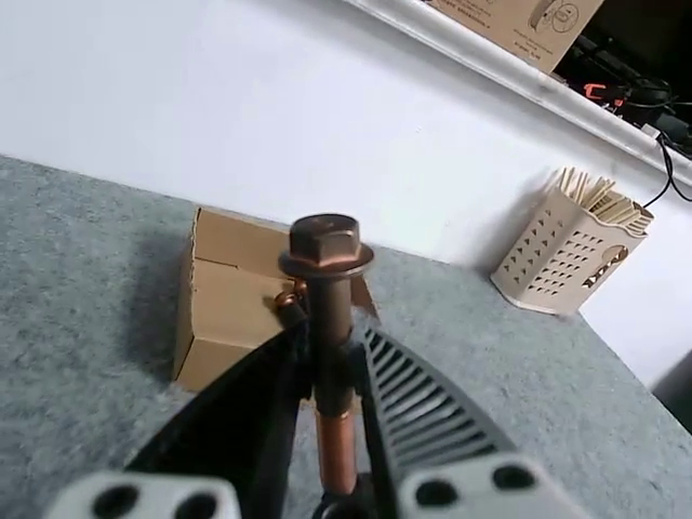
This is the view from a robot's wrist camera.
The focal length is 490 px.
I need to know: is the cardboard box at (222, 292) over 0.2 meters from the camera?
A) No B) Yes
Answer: B
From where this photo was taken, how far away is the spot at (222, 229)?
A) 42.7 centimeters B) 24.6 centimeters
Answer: A
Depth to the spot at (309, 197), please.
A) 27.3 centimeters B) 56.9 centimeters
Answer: B
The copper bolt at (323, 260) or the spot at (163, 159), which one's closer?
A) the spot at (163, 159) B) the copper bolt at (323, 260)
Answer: B
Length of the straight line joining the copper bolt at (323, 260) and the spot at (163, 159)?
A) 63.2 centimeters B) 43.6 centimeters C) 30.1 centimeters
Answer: B
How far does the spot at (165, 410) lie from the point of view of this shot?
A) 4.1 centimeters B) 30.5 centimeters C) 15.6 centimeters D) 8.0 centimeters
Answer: B
